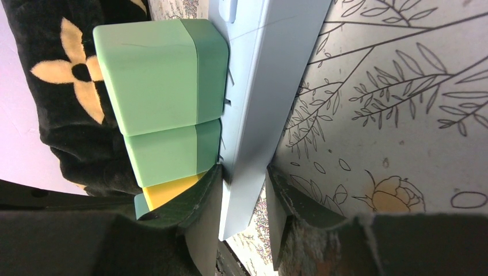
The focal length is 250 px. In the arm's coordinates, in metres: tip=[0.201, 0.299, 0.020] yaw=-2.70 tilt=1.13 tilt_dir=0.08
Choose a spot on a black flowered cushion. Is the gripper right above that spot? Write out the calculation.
Black flowered cushion: at (53, 24)
Where the gripper would land: (245, 171)
Error right in the image ≈ -0.349 m
Error up in the image ≈ 0.057 m
Image right, in the arm's axes = (cos(yaw), sin(yaw)) = (cos(-2.70), sin(-2.70)) = (-0.904, -0.427)
Image up, in the arm's axes = (-sin(yaw), cos(yaw)) = (0.427, -0.904)
Move = error right · image right + error up · image up = -0.349 · (-0.904, -0.427) + 0.057 · (0.427, -0.904) = (0.340, 0.097) m
Target = tip + move = (0.201, 0.299) + (0.340, 0.097) = (0.541, 0.396) m
Length of the move = √(0.340² + 0.097²) = 0.354 m
Lined up (within 0.02 m)? 0.354 ≥ 0.02, so no
